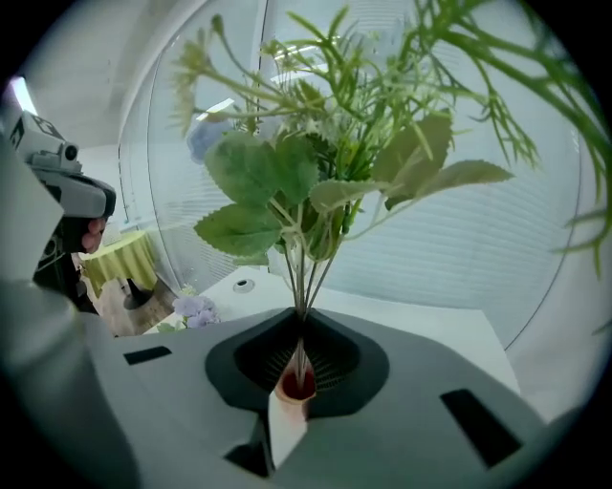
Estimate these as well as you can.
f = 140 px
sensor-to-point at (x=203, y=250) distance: 63.9 cm.
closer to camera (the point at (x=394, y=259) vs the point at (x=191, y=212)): The point at (x=394, y=259).
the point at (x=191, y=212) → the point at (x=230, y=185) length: 71.2 cm.
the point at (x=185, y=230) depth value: 66.5 cm.
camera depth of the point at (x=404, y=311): 29.0 cm.
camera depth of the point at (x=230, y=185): 8.1 cm.
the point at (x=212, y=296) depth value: 35.4 cm.
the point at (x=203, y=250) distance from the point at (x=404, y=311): 83.9 cm.
